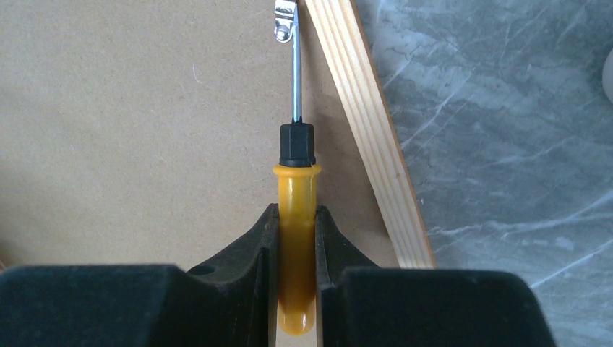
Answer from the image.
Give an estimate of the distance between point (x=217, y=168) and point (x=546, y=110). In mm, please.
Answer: About 147 mm.
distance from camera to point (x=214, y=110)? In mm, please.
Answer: About 146 mm.
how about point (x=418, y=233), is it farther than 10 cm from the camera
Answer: Yes.
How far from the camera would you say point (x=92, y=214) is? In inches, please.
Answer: Close to 7.7 in.
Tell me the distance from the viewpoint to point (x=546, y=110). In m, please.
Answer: I'd say 0.122 m.
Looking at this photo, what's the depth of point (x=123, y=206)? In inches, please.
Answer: Roughly 7.3 in.
